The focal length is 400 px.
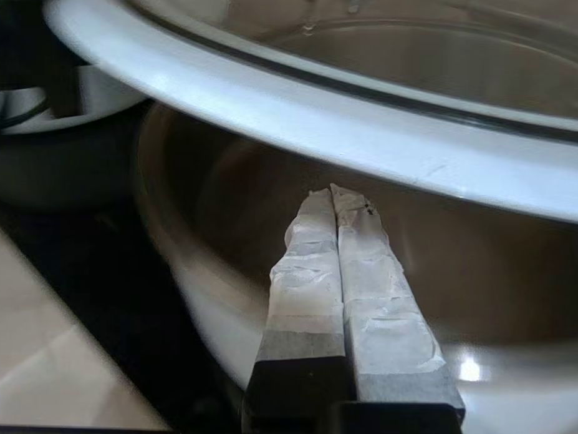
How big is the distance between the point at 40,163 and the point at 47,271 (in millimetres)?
157

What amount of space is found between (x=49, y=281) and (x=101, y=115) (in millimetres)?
218

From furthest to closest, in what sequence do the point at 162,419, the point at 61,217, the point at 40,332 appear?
the point at 61,217
the point at 40,332
the point at 162,419

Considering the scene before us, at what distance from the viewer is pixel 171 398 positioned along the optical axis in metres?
0.243

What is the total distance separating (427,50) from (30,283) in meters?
0.383

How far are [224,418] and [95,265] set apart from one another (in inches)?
6.53

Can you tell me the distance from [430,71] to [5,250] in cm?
39.8

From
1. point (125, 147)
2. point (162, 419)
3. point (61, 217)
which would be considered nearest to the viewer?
point (162, 419)

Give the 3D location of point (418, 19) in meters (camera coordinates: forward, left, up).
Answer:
(0.355, -0.115, 0.176)

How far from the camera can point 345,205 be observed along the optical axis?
116 mm

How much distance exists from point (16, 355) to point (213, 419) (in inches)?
5.71

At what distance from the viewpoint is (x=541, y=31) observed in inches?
12.41

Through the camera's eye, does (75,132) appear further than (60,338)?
Yes

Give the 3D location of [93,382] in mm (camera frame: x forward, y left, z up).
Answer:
(254, 123, -104)

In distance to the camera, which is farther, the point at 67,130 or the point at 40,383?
the point at 67,130

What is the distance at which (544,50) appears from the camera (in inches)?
12.29

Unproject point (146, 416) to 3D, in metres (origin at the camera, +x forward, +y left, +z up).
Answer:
(0.237, 0.084, -0.118)

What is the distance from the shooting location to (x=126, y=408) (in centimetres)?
24.1

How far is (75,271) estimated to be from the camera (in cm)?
31.7

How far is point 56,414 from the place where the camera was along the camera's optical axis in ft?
0.793

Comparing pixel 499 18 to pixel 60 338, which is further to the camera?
pixel 499 18

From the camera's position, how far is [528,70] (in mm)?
319

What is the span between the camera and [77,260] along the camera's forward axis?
12.84 inches
